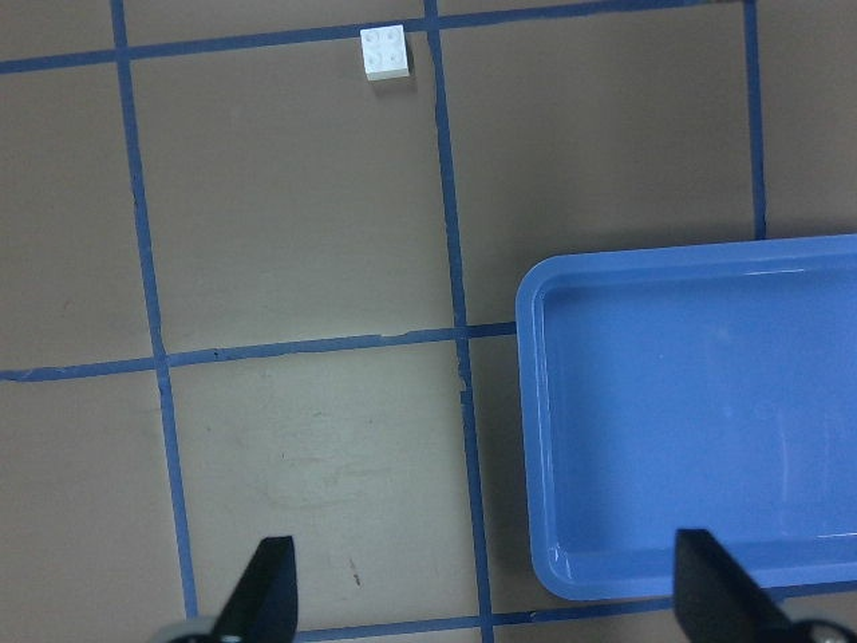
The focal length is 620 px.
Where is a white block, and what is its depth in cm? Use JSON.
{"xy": [384, 56], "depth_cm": 45.7}
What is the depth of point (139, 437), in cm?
50.0
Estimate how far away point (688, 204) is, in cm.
48.5
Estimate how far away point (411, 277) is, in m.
0.491
